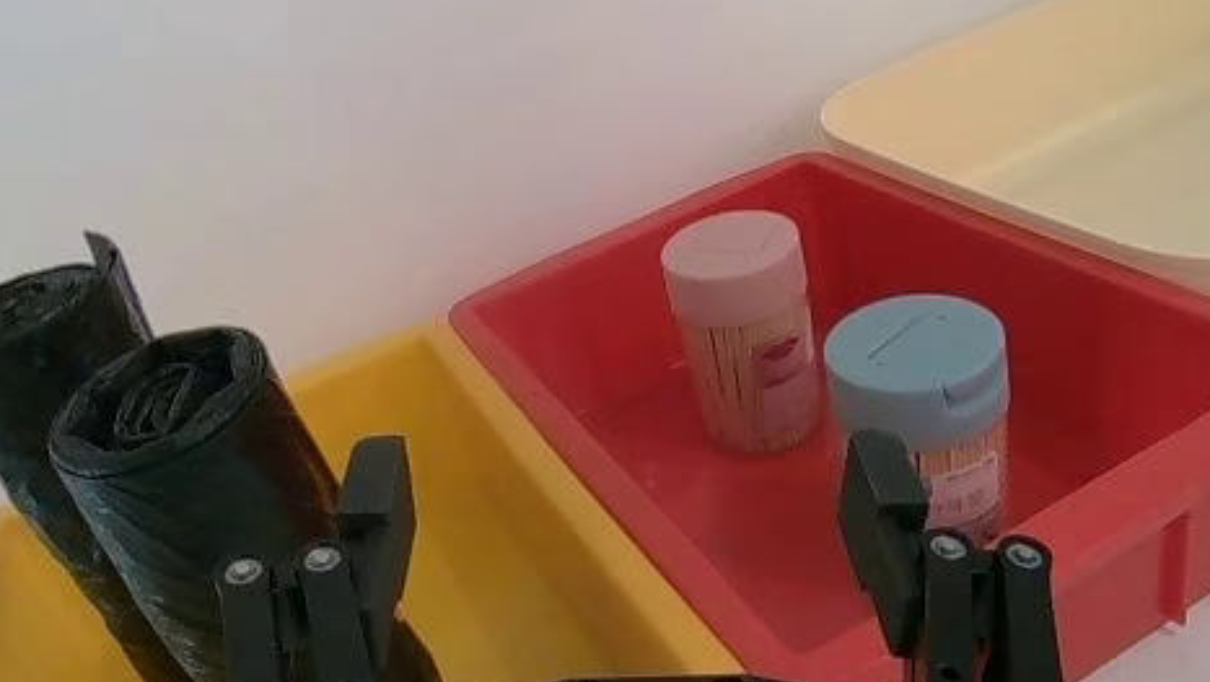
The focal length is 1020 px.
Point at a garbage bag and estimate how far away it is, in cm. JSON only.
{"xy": [185, 452], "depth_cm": 17.0}
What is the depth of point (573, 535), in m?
0.283
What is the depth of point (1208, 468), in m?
0.258
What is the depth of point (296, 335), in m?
0.443
